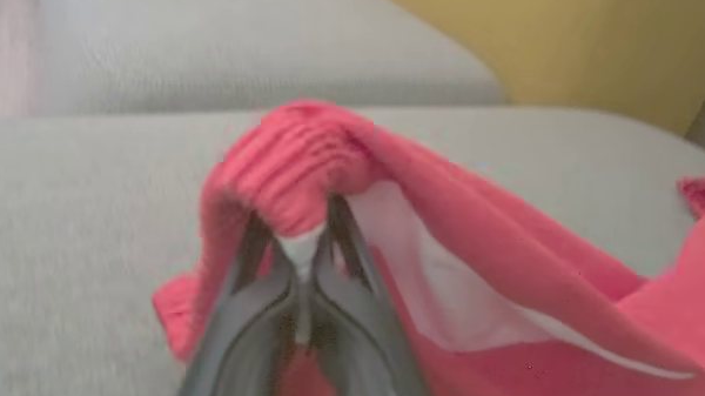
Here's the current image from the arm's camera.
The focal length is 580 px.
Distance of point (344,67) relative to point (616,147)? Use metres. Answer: About 0.297 metres, straight-line.
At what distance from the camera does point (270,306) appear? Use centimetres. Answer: Roughly 7.9 centimetres from the viewpoint.
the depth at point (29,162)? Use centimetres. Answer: It's about 31.2 centimetres away.
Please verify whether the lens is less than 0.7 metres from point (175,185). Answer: Yes
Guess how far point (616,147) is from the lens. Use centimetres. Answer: Approximately 54.5 centimetres.
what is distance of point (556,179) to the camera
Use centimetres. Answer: Approximately 44.1 centimetres.
